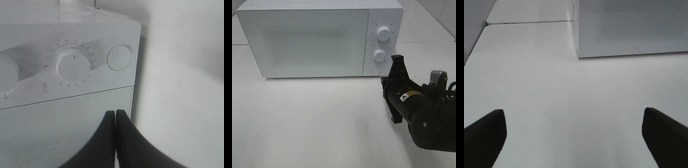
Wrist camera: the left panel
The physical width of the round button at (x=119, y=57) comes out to 3.4 cm.
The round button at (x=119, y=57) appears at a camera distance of 22.8 cm.
